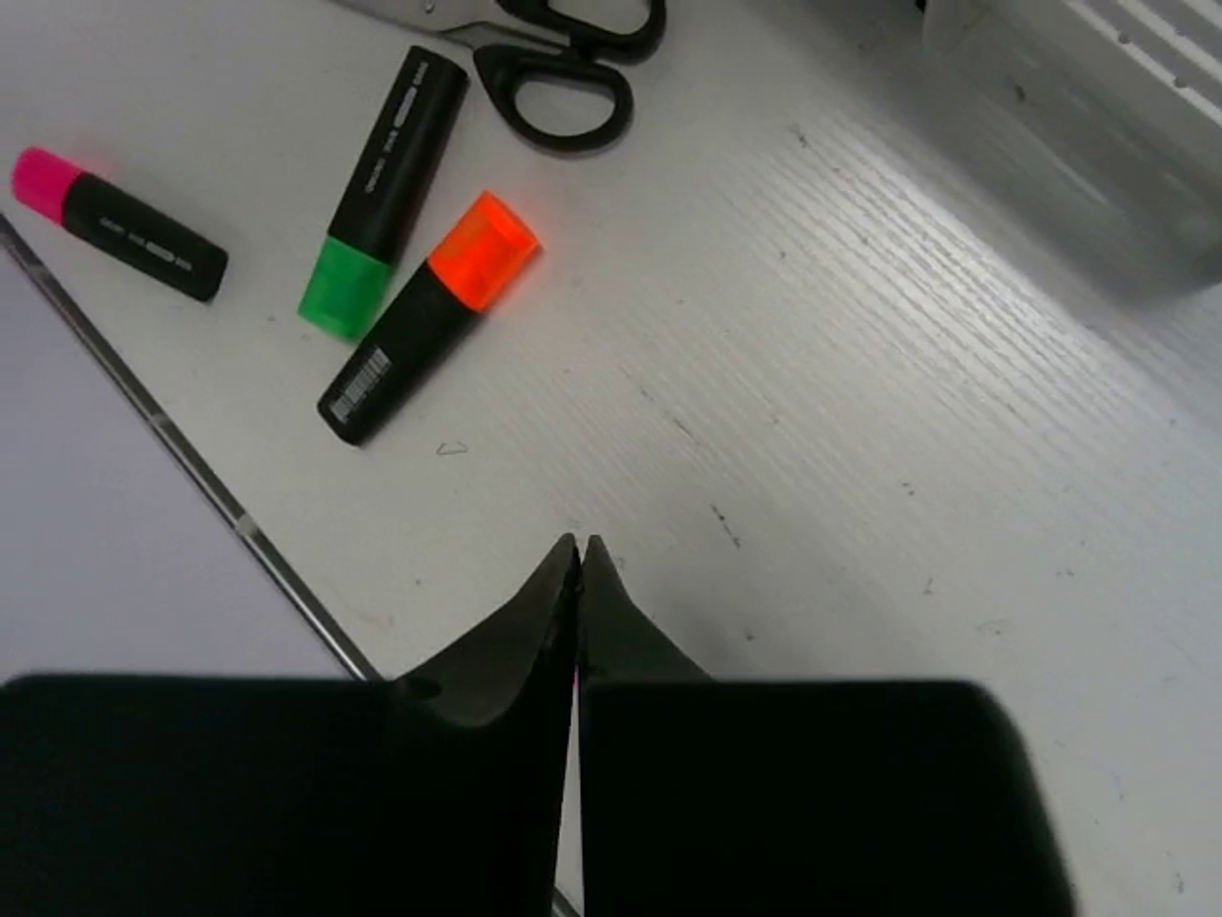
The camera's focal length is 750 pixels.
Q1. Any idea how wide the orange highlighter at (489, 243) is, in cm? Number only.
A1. 2.6

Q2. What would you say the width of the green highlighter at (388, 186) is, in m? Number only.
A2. 0.026

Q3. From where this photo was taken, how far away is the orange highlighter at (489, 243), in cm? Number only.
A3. 25.3

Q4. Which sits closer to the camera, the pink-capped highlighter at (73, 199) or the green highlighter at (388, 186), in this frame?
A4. green highlighter

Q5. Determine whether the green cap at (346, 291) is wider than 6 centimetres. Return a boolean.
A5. false

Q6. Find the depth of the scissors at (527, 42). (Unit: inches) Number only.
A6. 10.0

